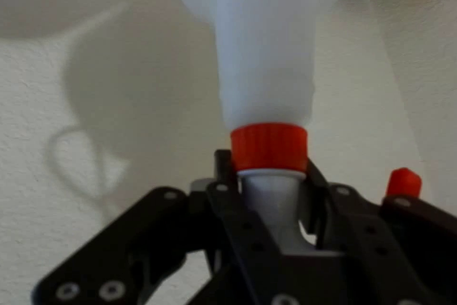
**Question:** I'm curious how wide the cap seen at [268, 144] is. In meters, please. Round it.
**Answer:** 0.02m

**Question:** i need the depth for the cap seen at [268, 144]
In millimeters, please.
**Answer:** 144mm

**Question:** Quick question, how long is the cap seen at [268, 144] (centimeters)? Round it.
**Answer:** 3cm

